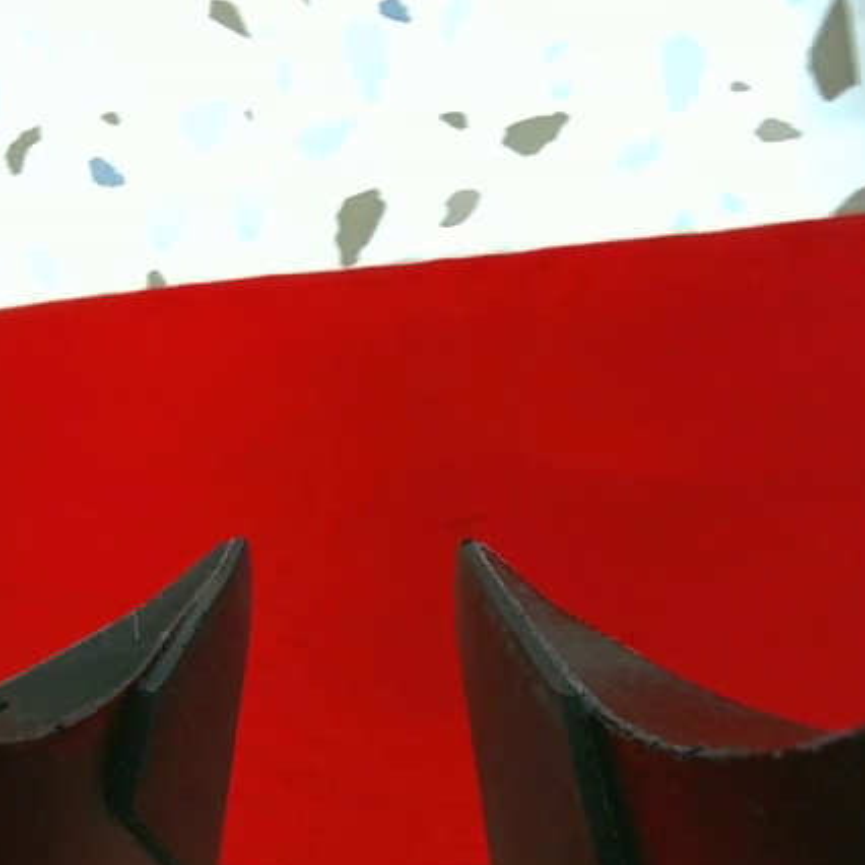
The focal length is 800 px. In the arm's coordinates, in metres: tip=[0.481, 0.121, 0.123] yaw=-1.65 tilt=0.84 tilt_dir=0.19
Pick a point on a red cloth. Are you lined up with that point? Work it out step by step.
Red cloth: at (721, 437)
Where the gripper would land if lowered vertically: (447, 497)
Gap right in the picture ≈ 0.079 m
Gap up in the picture ≈ 0.019 m
Picture right, in the arm's axes = (cos(yaw), sin(yaw)) = (cos(-1.65), sin(-1.65)) = (-0.079, -0.997)
Picture up, in the arm's axes = (-sin(yaw), cos(yaw)) = (0.997, -0.079)
Move = gap right * picture right + gap up * picture up = 0.079 * (-0.079, -0.997) + 0.019 * (0.997, -0.079) = (0.013, -0.080) m
New position = tip + move = (0.481, 0.121) + (0.013, -0.080) = (0.494, 0.041) m
Length of the move = sqrt(0.013^2 + (-0.080)^2) = 0.081 m
Lined up (within 0.02 m)? 0.081 >= 0.02, so no
